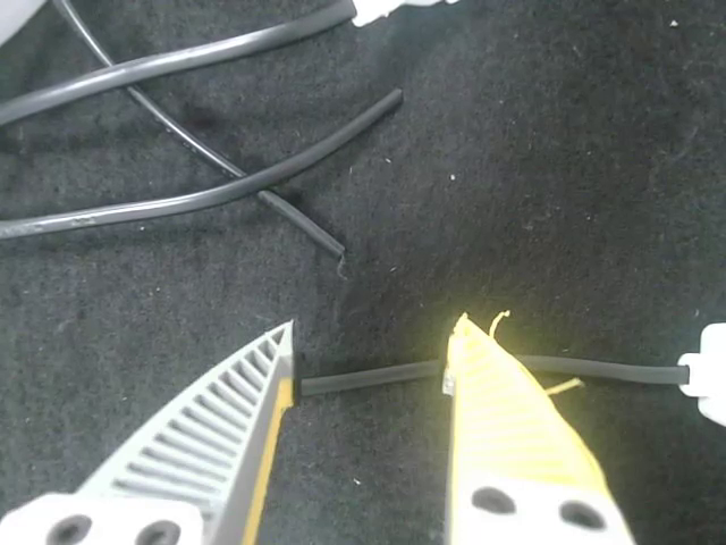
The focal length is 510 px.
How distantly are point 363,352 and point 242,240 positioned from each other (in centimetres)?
4.8

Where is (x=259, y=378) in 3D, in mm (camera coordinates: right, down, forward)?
(-18, 23, 104)

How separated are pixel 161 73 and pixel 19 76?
51mm

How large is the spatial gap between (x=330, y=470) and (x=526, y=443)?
7.9 cm

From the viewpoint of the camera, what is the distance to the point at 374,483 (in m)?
0.151

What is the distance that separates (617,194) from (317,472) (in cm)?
11.9

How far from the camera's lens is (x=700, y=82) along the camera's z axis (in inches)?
5.95

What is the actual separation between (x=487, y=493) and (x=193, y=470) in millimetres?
45

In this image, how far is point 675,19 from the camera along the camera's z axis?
0.151 metres

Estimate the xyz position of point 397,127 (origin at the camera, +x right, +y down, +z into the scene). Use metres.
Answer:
(0.014, -0.040, 0.151)

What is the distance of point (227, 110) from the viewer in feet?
0.497

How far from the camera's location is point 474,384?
100 millimetres

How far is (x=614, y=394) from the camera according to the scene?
0.151 metres

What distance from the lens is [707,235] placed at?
151 millimetres

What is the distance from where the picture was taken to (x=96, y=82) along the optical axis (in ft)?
0.446

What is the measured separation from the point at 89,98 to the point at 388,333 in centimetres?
11.1

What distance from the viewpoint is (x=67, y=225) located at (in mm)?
143

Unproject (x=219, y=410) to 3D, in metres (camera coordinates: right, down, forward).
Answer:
(-0.024, 0.027, 0.095)
